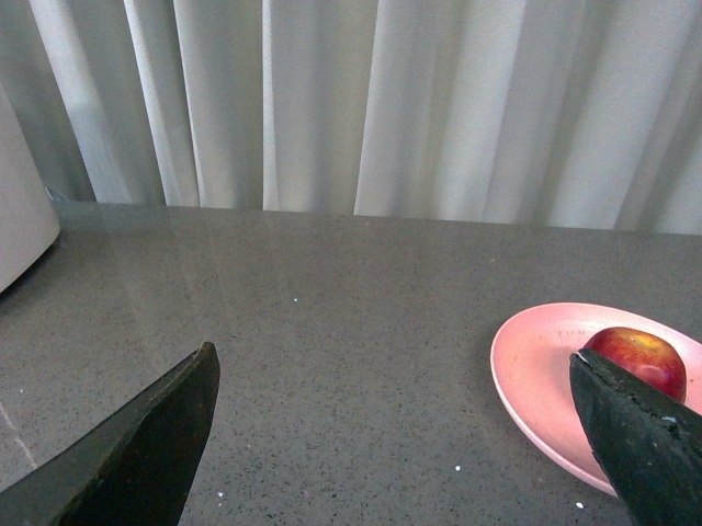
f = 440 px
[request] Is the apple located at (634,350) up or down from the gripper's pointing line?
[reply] down
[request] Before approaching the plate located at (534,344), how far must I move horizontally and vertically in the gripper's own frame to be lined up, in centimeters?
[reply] 18.4 cm right / 22.6 cm down
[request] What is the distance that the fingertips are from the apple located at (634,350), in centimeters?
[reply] 34.1 cm
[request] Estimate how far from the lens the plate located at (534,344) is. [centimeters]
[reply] 45.5 cm
